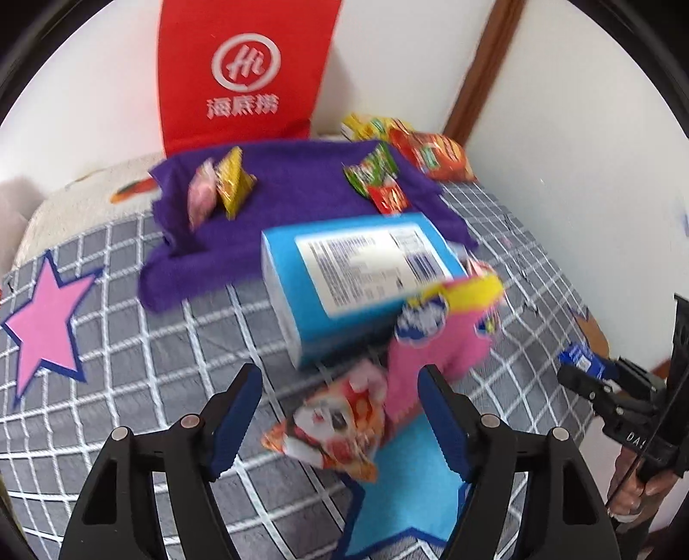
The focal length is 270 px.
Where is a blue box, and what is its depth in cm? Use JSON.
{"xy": [340, 281], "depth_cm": 17.2}
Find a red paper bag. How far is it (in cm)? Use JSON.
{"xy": [245, 94], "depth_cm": 25.0}
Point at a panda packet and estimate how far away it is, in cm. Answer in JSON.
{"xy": [336, 430], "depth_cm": 13.7}
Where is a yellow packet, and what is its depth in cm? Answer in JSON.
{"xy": [235, 183], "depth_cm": 23.1}
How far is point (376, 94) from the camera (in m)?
0.440
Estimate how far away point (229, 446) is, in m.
0.071
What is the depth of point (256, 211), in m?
0.270
